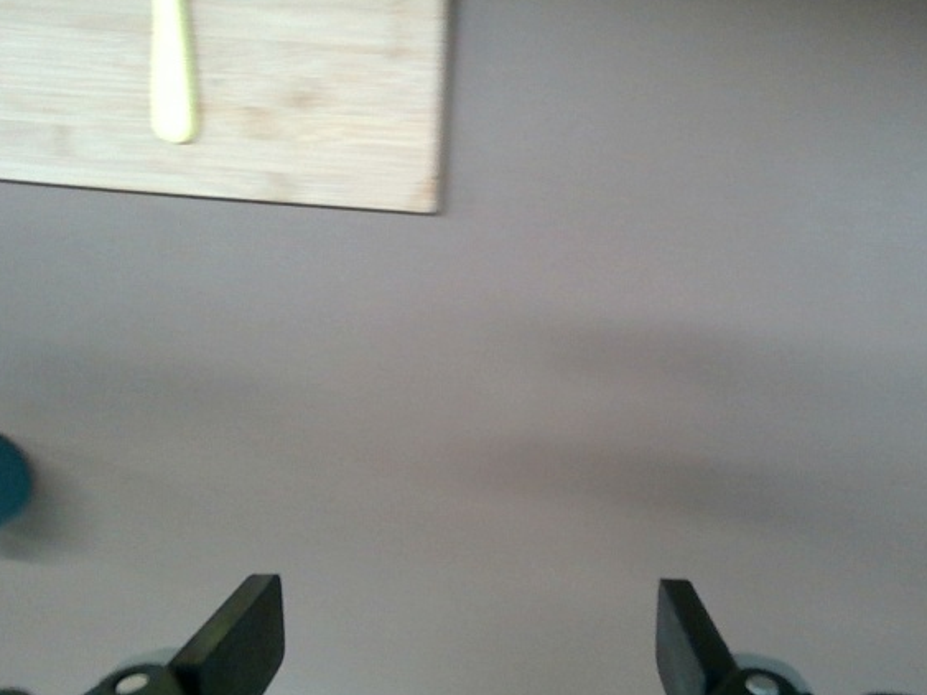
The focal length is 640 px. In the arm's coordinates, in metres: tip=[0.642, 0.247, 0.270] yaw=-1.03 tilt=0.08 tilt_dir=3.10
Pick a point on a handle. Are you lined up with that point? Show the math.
Handle: at (173, 76)
Going straight down, the gripper lands at: (517, 374)
Error right in the picture ≈ -0.206 m
Error up in the picture ≈ 0.190 m
Picture right, in the arm's axes = (cos(yaw), sin(yaw)) = (cos(-1.03), sin(-1.03)) = (0.515, -0.857)
Picture up, in the arm's axes = (-sin(yaw), cos(yaw)) = (0.857, 0.515)
Move = error right × picture right + error up × picture up = -0.206 × (0.515, -0.857) + 0.190 × (0.857, 0.515) = (0.057, 0.274) m
Goal = tip + move = (0.642, 0.247) + (0.057, 0.274) = (0.699, 0.521) m
Length of the move = √(0.057² + 0.274²) = 0.280 m
Lined up (within 0.02 m)? 0.280 ≥ 0.02, so no
